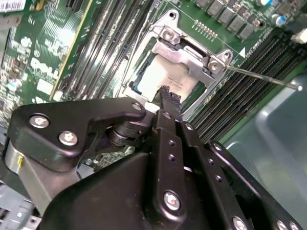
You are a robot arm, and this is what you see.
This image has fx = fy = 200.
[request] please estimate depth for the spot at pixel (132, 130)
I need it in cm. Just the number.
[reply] 10.9
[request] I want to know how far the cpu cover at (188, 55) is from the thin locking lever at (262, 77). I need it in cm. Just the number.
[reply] 5.6
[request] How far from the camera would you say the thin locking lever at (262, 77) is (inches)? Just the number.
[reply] 5.2
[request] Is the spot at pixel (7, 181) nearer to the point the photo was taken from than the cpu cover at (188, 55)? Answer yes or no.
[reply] Yes
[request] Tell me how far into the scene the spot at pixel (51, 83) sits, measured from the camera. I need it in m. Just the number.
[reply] 0.189
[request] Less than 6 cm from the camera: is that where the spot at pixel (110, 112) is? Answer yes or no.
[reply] No
